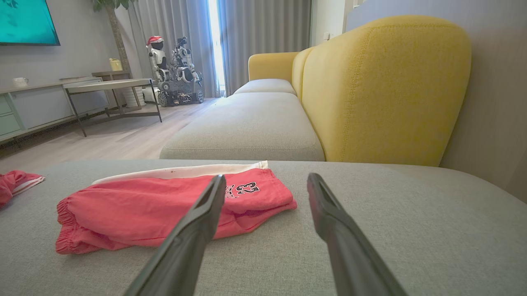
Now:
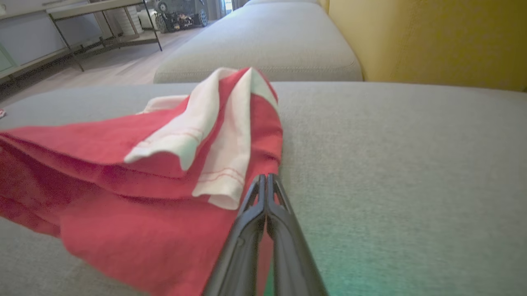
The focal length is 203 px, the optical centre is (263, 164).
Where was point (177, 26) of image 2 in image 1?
[176, 102]
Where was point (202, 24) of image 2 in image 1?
[199, 101]
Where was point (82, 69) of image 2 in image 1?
[85, 134]
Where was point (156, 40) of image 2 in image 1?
[157, 113]
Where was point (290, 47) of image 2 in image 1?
[268, 132]
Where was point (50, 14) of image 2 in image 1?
[66, 88]
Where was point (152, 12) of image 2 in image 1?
[156, 89]
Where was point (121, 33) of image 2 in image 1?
[125, 105]
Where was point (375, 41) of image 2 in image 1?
[328, 130]
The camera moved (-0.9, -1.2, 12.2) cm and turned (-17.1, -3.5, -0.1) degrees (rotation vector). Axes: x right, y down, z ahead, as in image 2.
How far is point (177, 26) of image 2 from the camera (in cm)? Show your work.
Same point in image 1: (176, 102)
Lens distortion: small
Corrected for the turn = (176, 102) rotated by (17.1, 3.5, 0.1) degrees = (179, 29)
Parallax in y = 29 - 26 = 3 px, too small to triangulate
Depth ≈ 269.7 cm
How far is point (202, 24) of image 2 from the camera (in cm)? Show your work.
Same point in image 1: (199, 101)
Lens distortion: small
Corrected for the turn = (199, 101) rotated by (17.1, 3.5, 0.1) degrees = (204, 27)
Parallax in y = 27 - 24 = 3 px, too small to triangulate
Depth ≈ 278.0 cm
